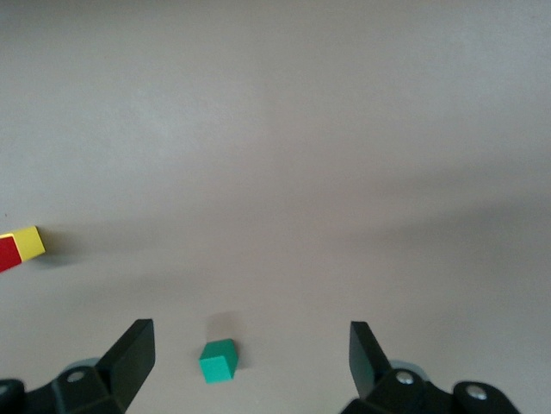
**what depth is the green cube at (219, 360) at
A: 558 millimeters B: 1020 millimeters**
A

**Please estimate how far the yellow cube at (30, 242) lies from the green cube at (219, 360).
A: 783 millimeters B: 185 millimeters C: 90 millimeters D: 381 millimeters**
D

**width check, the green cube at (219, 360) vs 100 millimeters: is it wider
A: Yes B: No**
B

